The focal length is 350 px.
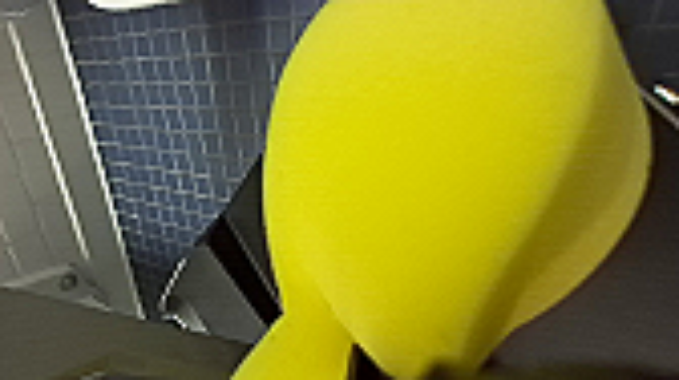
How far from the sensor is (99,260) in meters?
1.05

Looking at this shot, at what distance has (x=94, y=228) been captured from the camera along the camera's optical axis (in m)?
1.03

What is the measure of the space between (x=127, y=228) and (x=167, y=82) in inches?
20.50

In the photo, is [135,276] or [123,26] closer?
[123,26]

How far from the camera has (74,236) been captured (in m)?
0.99

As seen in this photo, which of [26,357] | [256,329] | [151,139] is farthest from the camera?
[151,139]

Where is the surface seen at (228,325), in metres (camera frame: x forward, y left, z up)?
(0.491, 0.141, -0.184)

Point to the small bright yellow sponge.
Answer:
(446, 175)

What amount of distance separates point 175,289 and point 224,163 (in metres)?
0.32

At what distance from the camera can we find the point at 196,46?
0.70 metres

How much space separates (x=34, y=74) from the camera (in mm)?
862

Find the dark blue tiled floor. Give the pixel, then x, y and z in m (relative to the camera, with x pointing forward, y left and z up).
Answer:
(175, 131), at (0.816, 0.357, 0.143)

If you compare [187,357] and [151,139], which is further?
[151,139]

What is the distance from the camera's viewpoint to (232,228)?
0.50 metres

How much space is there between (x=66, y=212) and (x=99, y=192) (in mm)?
96

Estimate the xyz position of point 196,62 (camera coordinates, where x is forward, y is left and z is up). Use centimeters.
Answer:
(71.7, 27.2, 26.6)

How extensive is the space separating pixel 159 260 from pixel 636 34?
113.3 cm

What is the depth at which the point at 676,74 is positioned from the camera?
41.0 centimetres

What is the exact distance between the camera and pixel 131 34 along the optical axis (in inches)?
30.82
